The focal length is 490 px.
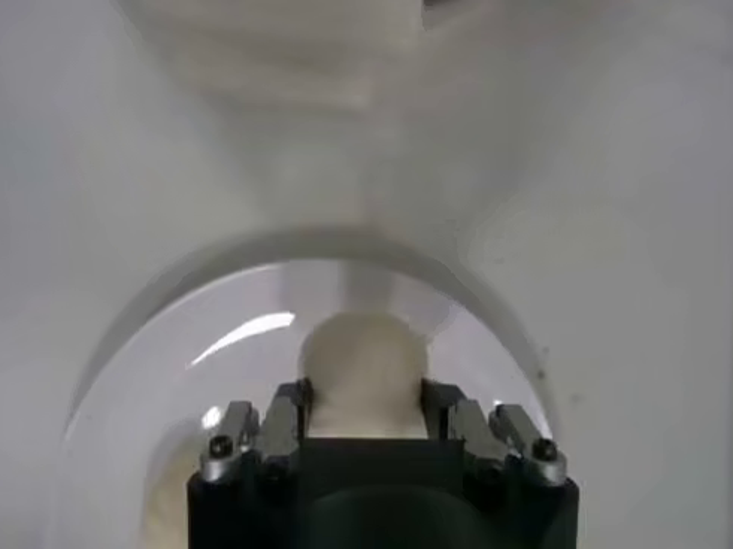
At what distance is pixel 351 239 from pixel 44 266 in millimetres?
217

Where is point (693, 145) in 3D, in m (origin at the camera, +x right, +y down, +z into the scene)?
(0.263, -0.104, 0.405)

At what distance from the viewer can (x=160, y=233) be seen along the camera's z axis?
34.1 cm

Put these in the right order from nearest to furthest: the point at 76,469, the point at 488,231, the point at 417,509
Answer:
the point at 417,509 < the point at 76,469 < the point at 488,231

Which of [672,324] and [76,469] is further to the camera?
[672,324]

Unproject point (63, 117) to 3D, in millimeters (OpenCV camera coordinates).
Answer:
(-215, -112, 334)

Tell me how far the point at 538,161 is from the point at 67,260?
355 millimetres

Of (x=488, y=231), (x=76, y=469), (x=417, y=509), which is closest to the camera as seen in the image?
(x=417, y=509)

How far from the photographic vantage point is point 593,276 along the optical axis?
0.391 m

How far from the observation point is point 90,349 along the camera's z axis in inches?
12.98

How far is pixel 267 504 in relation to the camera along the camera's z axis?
13.6 cm

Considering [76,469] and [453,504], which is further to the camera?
[76,469]

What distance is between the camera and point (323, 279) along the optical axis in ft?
1.124

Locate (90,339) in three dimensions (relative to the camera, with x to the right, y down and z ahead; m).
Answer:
(-0.193, 0.045, 0.330)

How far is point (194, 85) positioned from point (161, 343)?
0.610ft

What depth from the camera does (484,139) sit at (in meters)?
0.380

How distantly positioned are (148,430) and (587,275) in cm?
34.4

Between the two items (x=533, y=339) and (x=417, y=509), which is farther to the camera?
(x=533, y=339)

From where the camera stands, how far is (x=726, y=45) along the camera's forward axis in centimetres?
41.0

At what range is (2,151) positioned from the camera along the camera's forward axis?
0.327m

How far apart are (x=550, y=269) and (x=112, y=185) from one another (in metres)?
0.331

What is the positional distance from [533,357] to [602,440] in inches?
3.41

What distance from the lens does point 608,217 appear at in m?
0.394
